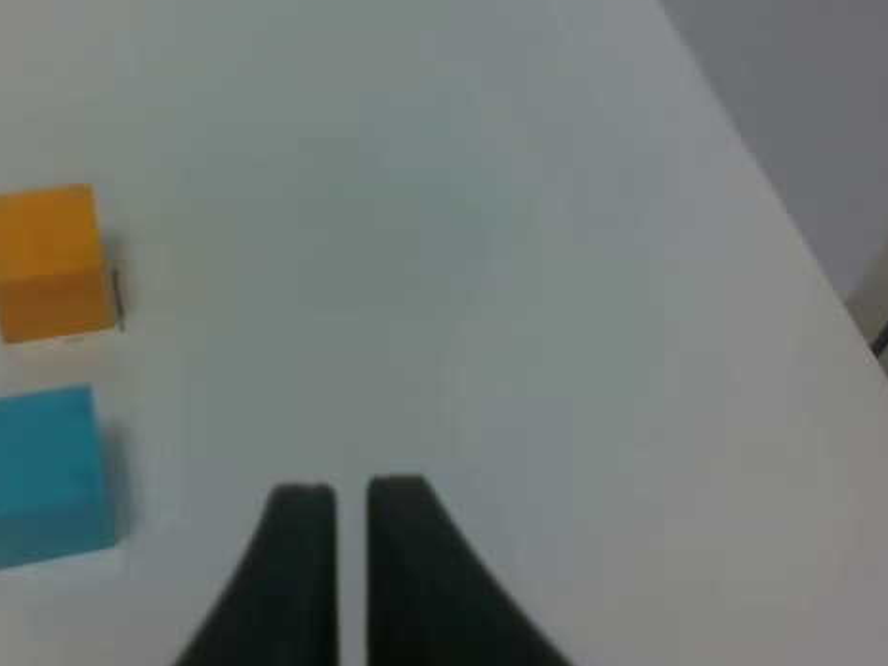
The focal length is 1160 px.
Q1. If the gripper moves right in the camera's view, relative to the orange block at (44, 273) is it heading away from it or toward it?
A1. away from it

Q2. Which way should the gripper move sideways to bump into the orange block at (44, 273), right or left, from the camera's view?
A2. left

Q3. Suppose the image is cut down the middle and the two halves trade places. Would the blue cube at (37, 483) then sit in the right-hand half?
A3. yes

